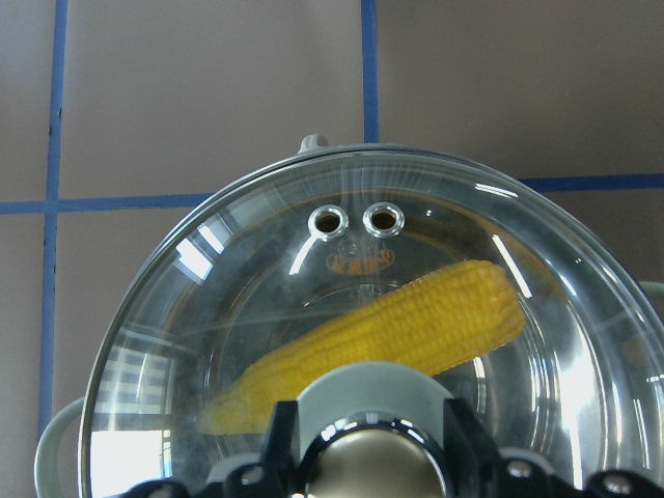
Question: What's the as-the-crow-flies distance from point (592,296) to point (327,126) in centimetres? Digits only.
Answer: 21.7

Question: What's the depth of point (324,160) in this frame in centimetres? Digits only.
Answer: 22.2

Question: How far away does point (288,228) sit from the point where this was shot in centimetres? Digits only.
Answer: 24.9

Question: So how far away from us is point (237,139) in this picture in centimetres? Digits only.
Answer: 35.4

Question: From the camera's point of view, which is nearer: point (339,130) or point (592,296)?
Answer: point (592,296)

Question: Compute the depth of point (327,126) in camera coordinates. Report lengths in centimetres. Digits only.
Answer: 34.9

Question: Give me the depth of point (30,395). Report lengths in centimetres. Digits only.
Answer: 34.8

